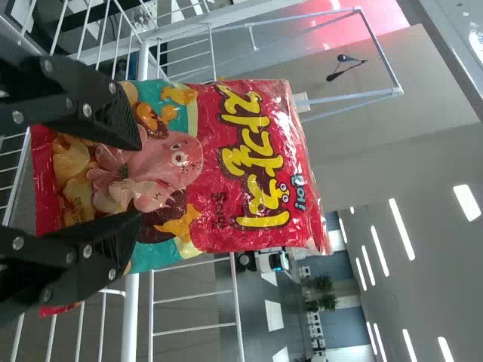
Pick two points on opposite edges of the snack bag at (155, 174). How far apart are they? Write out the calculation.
Real size ~ 20.6 cm
Edges: (35, 186), (308, 160)
Size in the image = sqrt((308 - 35)**2 + (186 - 160)**2) = 274 px
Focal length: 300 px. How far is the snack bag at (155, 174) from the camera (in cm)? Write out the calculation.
Depth = focal length * real size / size in the image = 300 * 20.6 / 274 = 22.6 cm
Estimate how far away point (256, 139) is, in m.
0.234
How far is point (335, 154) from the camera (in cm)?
138.2
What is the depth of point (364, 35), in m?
1.682
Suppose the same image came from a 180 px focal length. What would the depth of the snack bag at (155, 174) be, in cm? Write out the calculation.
Depth = focal length * real size / size in the image = 180 * 20.6 / 274 = 13.5 cm
